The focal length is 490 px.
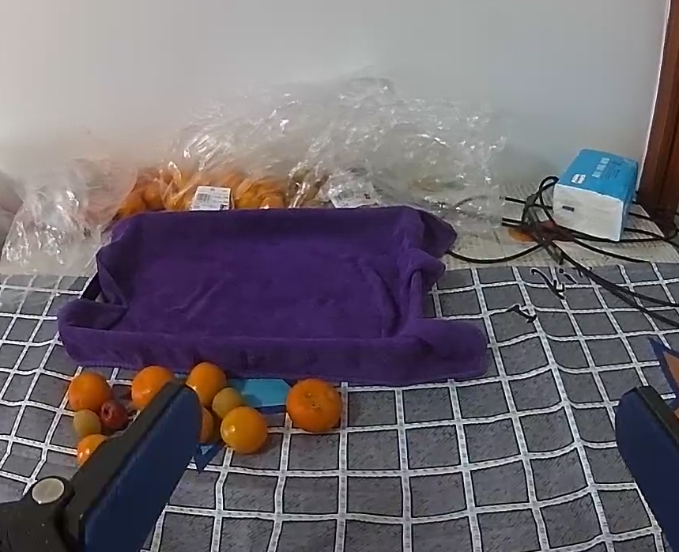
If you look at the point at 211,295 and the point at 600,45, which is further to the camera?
the point at 600,45

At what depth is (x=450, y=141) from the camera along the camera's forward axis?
0.542 meters

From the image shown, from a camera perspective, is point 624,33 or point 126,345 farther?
point 624,33

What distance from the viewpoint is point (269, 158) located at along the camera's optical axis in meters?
0.619

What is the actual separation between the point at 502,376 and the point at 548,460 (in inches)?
3.42

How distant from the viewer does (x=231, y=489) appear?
31.2cm

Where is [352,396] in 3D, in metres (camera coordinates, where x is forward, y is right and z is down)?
(0.377, 0.009, 0.095)

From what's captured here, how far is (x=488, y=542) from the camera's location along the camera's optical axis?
26.3 centimetres

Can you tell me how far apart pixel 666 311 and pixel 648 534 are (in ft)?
0.852

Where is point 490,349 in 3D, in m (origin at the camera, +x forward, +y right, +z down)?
(0.399, 0.127, 0.064)

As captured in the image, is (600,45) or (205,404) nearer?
(205,404)

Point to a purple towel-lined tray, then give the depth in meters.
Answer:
(273, 286), 0.485 meters

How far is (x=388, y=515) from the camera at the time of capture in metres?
0.291

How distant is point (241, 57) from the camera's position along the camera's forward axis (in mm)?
599

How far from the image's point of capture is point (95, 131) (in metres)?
0.669

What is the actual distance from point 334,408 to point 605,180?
1.374ft

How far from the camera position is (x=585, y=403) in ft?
1.095

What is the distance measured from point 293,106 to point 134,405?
1.333 ft
